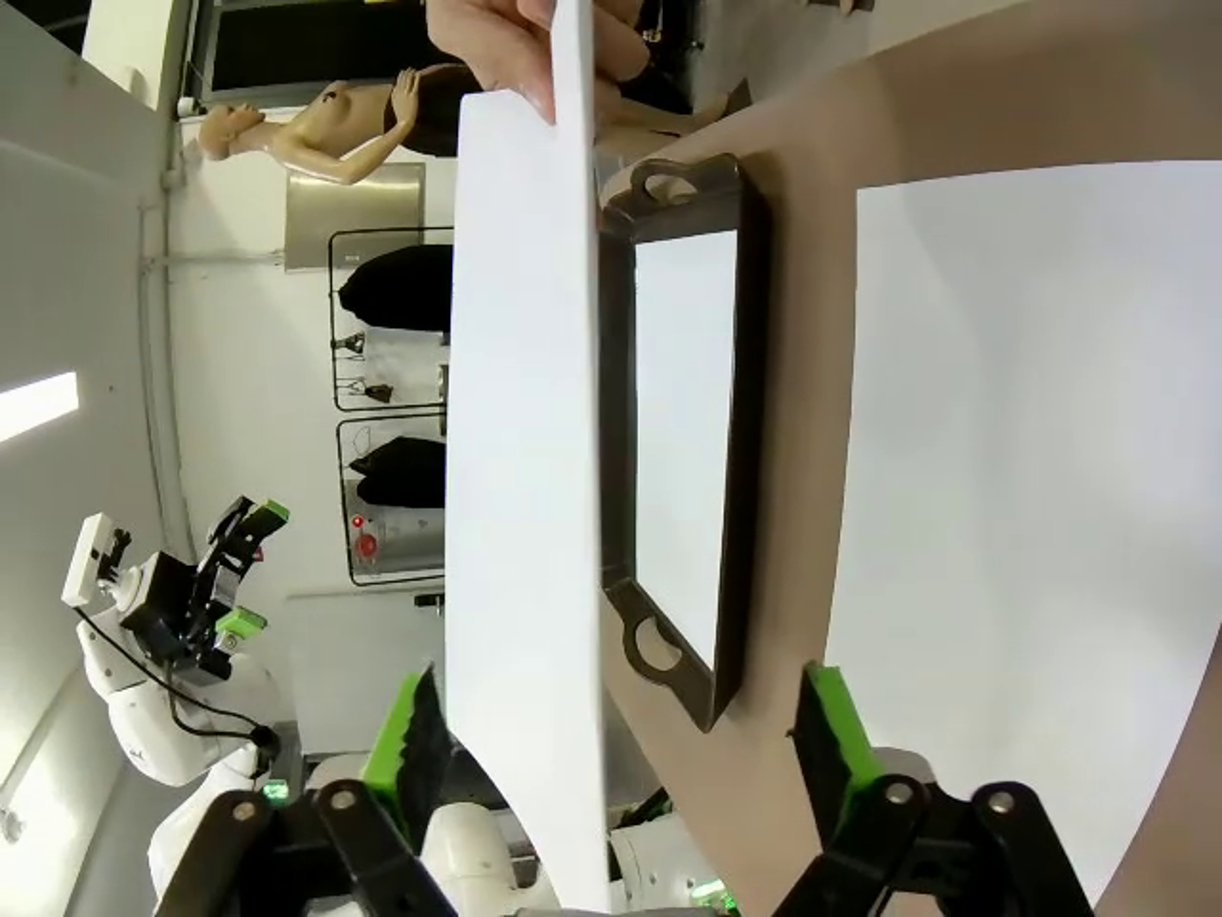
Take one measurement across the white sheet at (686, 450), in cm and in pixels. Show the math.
True size: about 31.8 cm
Opposite edges: (686, 237), (686, 639)
Apparent size = 639 - 237 = 402 px
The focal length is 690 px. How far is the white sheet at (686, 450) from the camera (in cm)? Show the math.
Distance from the camera = focal length * true size / apparent size = 690 * 31.8 / 402 = 54.6 cm
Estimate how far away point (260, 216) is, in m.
3.424
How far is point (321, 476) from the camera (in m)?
3.854
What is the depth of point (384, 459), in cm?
382.3
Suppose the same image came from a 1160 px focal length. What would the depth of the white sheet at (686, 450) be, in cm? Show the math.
Distance from the camera = focal length * true size / apparent size = 1160 * 31.8 / 402 = 91.8 cm
